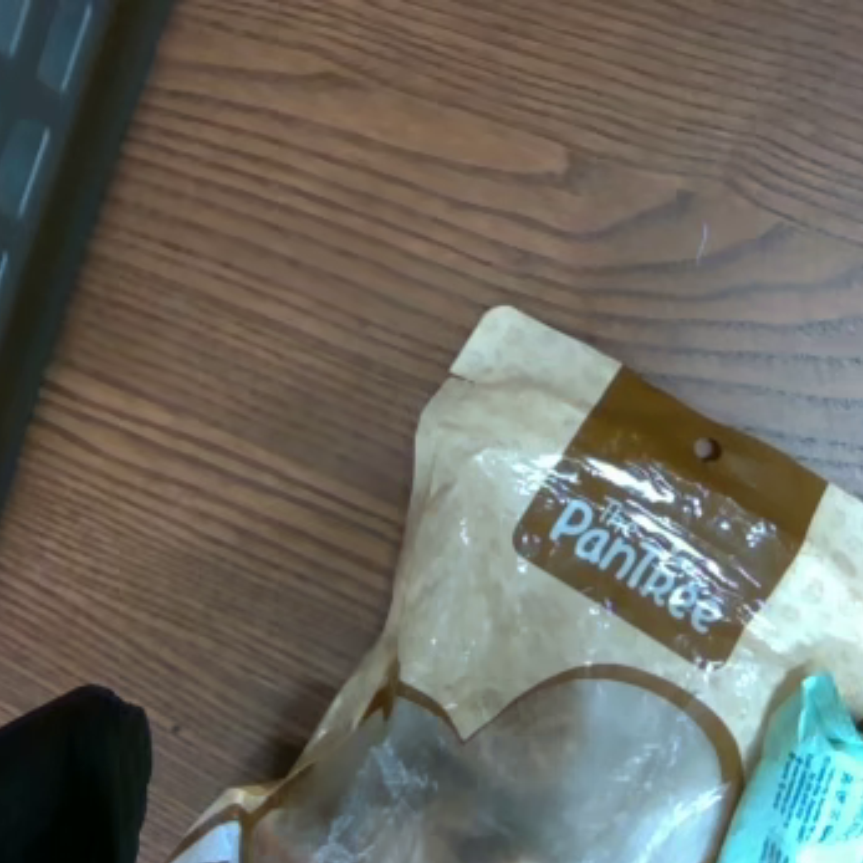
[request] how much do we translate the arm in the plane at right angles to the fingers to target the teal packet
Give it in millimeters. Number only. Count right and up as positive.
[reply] [78, -107]
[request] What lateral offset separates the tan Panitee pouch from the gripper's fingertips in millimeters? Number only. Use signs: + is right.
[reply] 34
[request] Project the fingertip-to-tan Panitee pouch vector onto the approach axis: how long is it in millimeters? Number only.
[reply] 114
